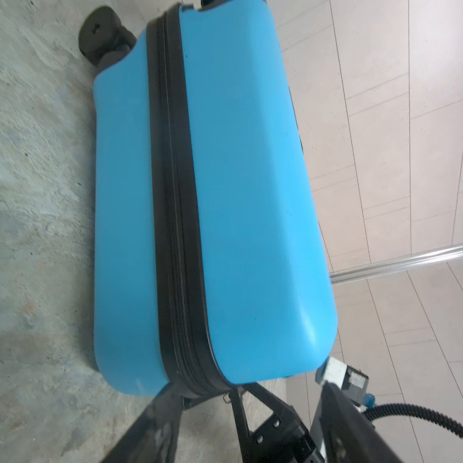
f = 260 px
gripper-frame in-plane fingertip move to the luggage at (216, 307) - 2.2 cm left; 2.6 cm down
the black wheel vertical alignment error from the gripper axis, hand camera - 15.8 cm up
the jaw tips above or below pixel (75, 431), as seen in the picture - above
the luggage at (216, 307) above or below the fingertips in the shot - above
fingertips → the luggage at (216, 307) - 8.5 cm
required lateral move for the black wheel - left
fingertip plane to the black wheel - 31.4 cm
